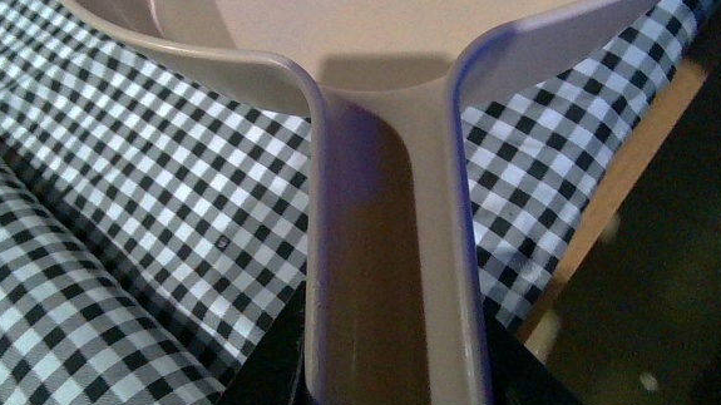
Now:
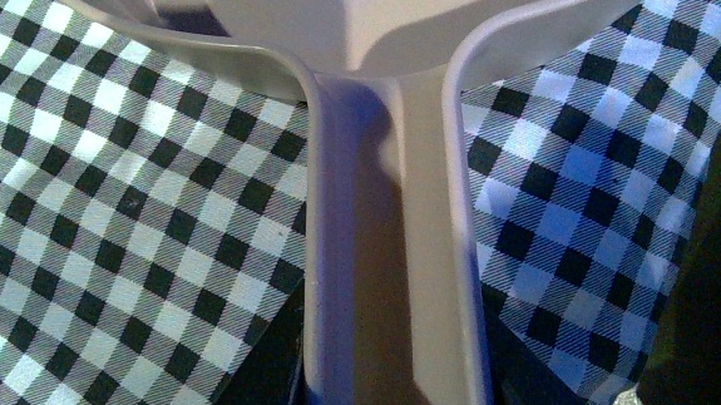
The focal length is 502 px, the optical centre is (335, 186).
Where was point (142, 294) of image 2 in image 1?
[251, 238]
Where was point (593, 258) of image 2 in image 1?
[491, 254]
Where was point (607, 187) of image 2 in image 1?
[505, 217]
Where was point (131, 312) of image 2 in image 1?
[244, 247]
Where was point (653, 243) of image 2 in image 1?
[532, 254]
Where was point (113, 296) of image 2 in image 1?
[236, 238]
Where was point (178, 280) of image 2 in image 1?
[271, 233]
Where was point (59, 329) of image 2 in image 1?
[205, 251]
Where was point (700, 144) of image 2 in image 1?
[568, 204]
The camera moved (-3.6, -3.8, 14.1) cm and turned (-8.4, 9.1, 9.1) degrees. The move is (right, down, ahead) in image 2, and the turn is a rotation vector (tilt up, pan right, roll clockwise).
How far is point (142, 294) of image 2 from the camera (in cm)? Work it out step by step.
In image 1: (251, 238)
Lens distortion: small
With the camera's turn undone = (251, 238) rotated by (8.4, -9.1, -9.1) degrees = (171, 184)
Disparity in y = 184 - 294 = -110 px
Pixels from centre = 184 - 186 = -2 px
Depth = (focal length × move down - pixels from centre × move ahead) / disparity = (502 × (-3.8) - (-2) × 14.1) / (-110) = (-1907.6 - (-28.2)) / (-110) = -1879.4 / (-110) = 17.1 cm
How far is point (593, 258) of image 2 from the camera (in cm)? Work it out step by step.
In image 1: (491, 254)
Lens distortion: small
With the camera's turn undone = (491, 254) rotated by (8.4, -9.1, -9.1) degrees = (409, 161)
Disparity in x = 409 - 593 = -184 px
Pixels from centre = 409 - 335 = 74 px
Depth = (focal length × move right - pixels from centre × move ahead) / disparity = (502 × (-3.6) - 74 × 14.1) / (-184) = (-1807.2 - 1043.4) / (-184) = -2850.6 / (-184) = 15.5 cm
